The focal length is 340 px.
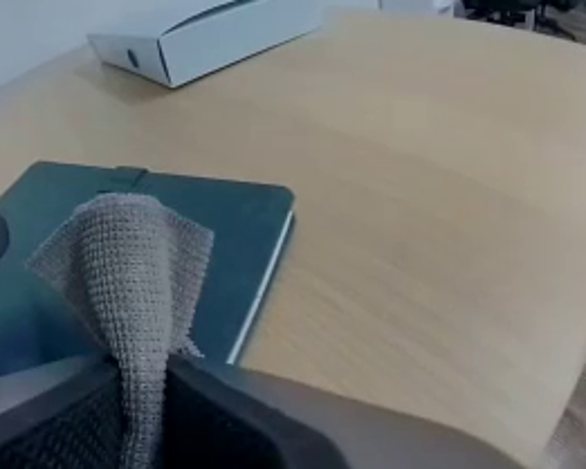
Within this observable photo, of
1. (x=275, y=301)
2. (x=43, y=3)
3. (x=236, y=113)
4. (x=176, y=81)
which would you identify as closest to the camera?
(x=275, y=301)

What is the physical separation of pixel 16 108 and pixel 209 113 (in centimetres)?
39.1

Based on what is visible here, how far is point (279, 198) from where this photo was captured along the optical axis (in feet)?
0.53

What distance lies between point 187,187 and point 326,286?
0.09 metres

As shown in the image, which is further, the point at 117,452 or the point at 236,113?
the point at 236,113

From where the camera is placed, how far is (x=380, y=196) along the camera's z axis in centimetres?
20.1

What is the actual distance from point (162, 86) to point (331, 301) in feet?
1.06

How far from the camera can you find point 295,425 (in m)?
0.07

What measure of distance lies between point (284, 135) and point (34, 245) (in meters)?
0.19

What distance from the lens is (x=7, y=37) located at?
1.886 feet

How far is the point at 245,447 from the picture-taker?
0.07 metres

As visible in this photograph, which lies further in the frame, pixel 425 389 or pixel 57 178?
pixel 57 178

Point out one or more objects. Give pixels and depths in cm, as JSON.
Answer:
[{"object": "grey knitted cloth", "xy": [133, 270], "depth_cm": 9.6}]

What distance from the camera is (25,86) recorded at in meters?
0.50

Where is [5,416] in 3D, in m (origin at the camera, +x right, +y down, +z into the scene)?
(-0.055, 0.042, 0.051)

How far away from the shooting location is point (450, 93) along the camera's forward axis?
28.0 cm

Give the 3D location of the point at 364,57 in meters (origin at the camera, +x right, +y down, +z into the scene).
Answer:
(0.084, -0.178, 0.347)

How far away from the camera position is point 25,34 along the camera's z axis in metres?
0.61
